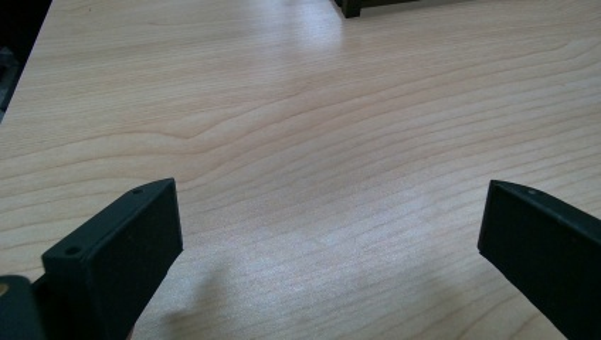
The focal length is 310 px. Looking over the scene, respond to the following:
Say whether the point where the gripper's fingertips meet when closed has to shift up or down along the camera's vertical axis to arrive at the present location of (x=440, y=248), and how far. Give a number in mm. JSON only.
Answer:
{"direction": "down", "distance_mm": 22}

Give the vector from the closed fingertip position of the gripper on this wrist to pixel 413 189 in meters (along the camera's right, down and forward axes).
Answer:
(0.035, 0.001, 0.011)

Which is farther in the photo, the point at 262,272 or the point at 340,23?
the point at 340,23

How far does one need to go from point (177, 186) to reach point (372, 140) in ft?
0.28

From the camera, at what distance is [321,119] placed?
0.482 ft

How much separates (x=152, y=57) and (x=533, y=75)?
8.39 inches

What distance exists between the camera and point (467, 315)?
0.10 metres

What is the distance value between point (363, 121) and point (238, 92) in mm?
66

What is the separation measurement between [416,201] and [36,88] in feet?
0.66

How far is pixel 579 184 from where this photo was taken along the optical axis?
0.404ft

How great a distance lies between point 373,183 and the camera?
0.412 ft

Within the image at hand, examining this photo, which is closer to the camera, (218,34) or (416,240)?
(416,240)

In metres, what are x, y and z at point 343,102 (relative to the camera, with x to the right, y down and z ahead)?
(0.022, -0.033, 0.153)

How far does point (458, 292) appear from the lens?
0.10 meters

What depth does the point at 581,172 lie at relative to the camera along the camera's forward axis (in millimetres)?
127

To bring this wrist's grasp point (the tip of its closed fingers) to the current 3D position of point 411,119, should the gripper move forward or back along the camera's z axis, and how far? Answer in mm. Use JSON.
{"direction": "forward", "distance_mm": 34}

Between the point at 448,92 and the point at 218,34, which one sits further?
the point at 218,34

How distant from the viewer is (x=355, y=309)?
99mm

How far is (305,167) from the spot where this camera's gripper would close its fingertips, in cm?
2.2

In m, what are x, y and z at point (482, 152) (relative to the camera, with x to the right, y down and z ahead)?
(0.080, -0.007, 0.134)

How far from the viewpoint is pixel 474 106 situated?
0.15 meters

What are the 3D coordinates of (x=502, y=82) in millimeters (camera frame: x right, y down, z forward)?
(107, -45, 160)

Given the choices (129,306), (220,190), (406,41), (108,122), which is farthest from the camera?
(406,41)

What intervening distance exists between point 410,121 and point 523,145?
0.163 ft

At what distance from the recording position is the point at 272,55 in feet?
0.58

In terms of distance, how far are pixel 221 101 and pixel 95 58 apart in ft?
0.30

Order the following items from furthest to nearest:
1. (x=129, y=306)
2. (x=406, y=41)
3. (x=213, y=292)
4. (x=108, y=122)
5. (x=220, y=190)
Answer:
(x=406, y=41) → (x=108, y=122) → (x=220, y=190) → (x=213, y=292) → (x=129, y=306)
